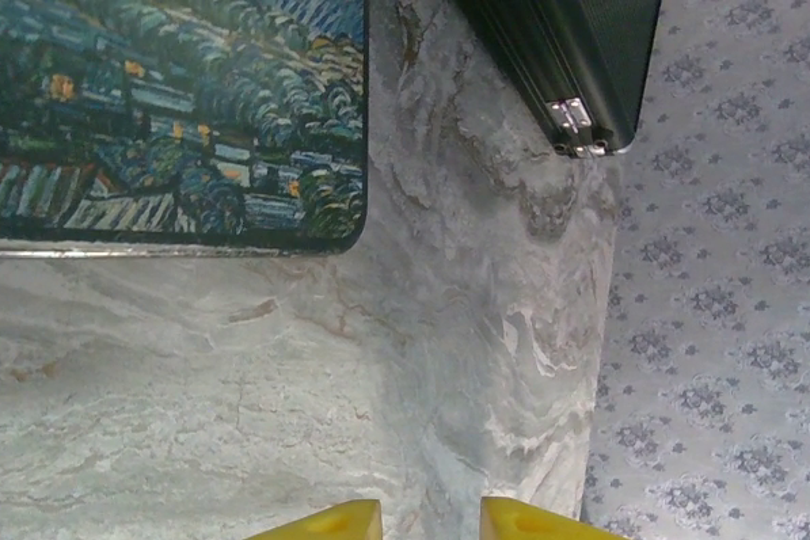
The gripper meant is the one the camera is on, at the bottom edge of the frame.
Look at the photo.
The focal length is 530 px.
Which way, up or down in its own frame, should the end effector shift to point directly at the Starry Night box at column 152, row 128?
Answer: In the gripper frame, the vertical direction toward the Starry Night box at column 152, row 128 is up.
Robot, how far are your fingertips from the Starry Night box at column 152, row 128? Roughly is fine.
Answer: The Starry Night box at column 152, row 128 lies roughly 89 mm from the fingertips.
